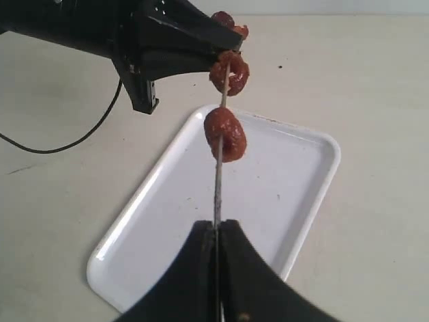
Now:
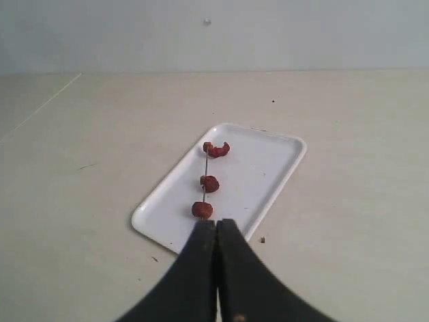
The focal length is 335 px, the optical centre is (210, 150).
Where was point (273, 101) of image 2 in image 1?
[279, 66]
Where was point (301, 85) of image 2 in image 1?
[319, 40]
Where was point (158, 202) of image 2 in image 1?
[125, 241]
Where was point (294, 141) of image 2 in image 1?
[321, 141]
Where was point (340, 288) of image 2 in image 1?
out of view
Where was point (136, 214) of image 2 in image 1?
[92, 263]
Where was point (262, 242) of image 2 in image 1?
hidden
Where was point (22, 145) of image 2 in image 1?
out of view
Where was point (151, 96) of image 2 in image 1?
hidden
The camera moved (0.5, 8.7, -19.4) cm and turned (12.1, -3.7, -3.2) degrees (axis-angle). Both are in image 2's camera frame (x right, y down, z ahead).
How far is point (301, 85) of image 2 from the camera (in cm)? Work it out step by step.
Match in image 1: (319, 40)
Lens distortion: small
Corrected for the turn = (319, 40) rotated by (-12.1, 3.7, 3.2) degrees = (342, 119)
Shift in x = 342 − 301 = 41 px
Pixels from centre = 342 − 210 = 132 px
Depth = (focal length × move right − pixels from centre × move ahead) / shift = (335 × 0.5 − 132 × (-19.4)) / 41 = (167.5 − (-2560.8)) / 41 = 2728.3 / 41 = 66.5 cm
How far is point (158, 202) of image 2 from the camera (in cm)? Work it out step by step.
Match in image 1: (125, 241)
Lens distortion: small
Corrected for the turn = (125, 241) rotated by (-12.1, 3.7, 3.2) degrees = (134, 316)
Shift in y = 316 − 202 = 114 px
Pixels from centre = 316 − 150 = 166 px
Depth = (focal length × move down − pixels from centre × move ahead) / shift = (335 × 8.7 − 166 × (-19.4)) / 114 = (2914.5 − (-3220.4)) / 114 = 6134.9 / 114 = 53.8 cm
